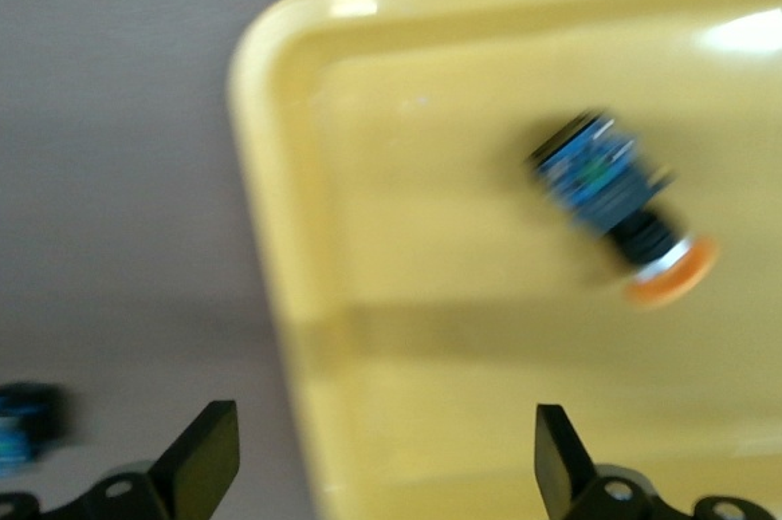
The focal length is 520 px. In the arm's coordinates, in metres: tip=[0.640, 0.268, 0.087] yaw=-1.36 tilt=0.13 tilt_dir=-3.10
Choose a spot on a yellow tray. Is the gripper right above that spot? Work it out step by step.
Yellow tray: pixel (435, 347)
Going straight down, the gripper lands at: (405, 307)
Error right in the picture ≈ 0.014 m
Error up in the picture ≈ -0.021 m
Picture right, in the arm's axes = (cos(yaw), sin(yaw)) = (cos(-1.36), sin(-1.36)) = (0.209, -0.978)
Picture up, in the arm's axes = (-sin(yaw), cos(yaw)) = (0.978, 0.209)
Move = error right * picture right + error up * picture up = 0.014 * (0.209, -0.978) + (-0.021) * (0.978, 0.209) = (-0.018, -0.018) m
New position = tip + move = (0.640, 0.268) + (-0.018, -0.018) = (0.622, 0.250) m
Length of the move = sqrt((-0.018)^2 + (-0.018)^2) = 0.025 m
Lined up (within 0.02 m)? 0.025 >= 0.02, so no
